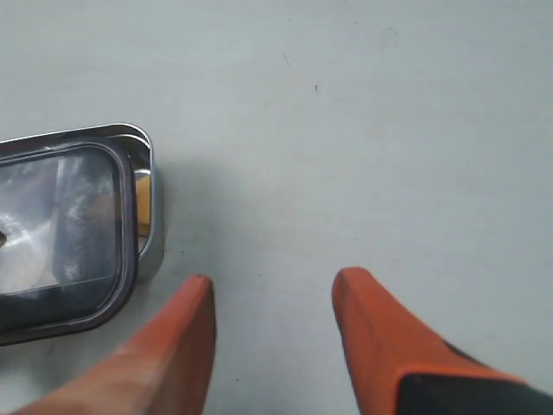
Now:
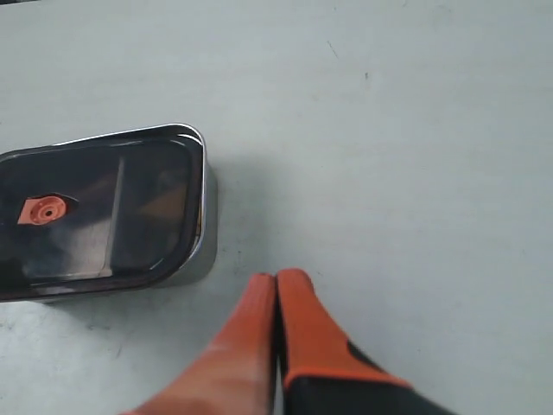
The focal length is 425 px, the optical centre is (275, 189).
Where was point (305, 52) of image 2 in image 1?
[258, 60]
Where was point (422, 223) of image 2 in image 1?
[358, 231]
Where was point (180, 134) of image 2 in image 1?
[124, 134]
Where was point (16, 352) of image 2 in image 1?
out of view
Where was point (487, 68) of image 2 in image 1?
[424, 90]
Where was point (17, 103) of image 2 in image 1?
out of view
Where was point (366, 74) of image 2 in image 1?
[315, 87]
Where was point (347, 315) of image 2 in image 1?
[284, 316]
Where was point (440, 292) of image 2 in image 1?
hidden
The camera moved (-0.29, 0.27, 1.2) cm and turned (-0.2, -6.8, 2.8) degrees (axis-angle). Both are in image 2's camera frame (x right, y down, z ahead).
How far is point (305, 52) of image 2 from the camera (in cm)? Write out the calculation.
Match in image 1: (258, 60)
Lens distortion: small
Corrected for the turn = (258, 60) rotated by (0.2, 6.8, -2.8) degrees = (302, 58)
Shift in y = 58 − 52 = 6 px, too small to triangulate
Depth by eye ≈ 48.8 cm
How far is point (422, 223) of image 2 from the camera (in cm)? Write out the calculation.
Match in image 1: (358, 231)
Lens distortion: small
Corrected for the turn = (358, 231) rotated by (0.2, 6.8, -2.8) degrees = (414, 225)
Shift in x = 414 − 422 = -8 px, too small to triangulate
Depth by eye ≈ 36.5 cm
